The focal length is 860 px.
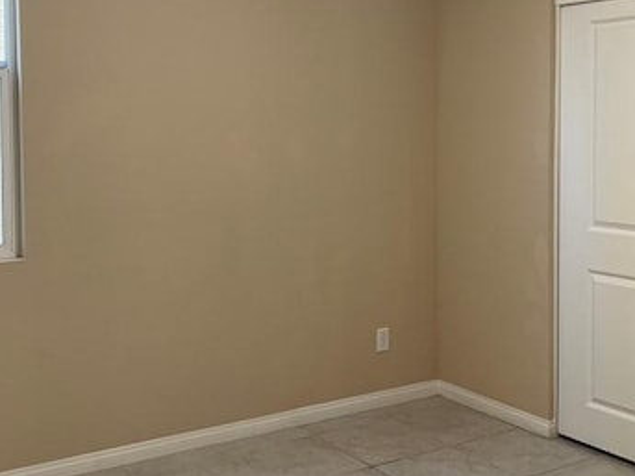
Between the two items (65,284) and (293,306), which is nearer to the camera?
(65,284)

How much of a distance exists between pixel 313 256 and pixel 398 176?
2.10ft

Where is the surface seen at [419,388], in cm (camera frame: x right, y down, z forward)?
(54, 79, 466)

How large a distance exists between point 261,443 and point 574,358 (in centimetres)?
147

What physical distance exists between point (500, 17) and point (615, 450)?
2033 mm

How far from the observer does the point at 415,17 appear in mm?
4371

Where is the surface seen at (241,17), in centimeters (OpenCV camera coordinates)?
(-34, -100, 383)

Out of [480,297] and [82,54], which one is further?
[480,297]

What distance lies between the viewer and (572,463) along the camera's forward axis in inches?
150

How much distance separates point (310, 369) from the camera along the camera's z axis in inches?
168

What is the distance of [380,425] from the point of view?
4274 mm

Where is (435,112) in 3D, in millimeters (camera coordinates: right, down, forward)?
(626, -666, 4514)

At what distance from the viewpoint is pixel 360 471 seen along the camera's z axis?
3.72 m

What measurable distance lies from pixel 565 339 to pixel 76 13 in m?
2.58

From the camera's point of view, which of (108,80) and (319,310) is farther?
(319,310)

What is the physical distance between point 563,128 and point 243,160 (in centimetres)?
146

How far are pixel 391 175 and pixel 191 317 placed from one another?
1.27m

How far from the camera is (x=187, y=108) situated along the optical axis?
12.3 ft

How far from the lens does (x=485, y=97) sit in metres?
4.22

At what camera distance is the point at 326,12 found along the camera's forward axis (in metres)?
4.08

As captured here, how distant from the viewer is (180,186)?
12.4 feet
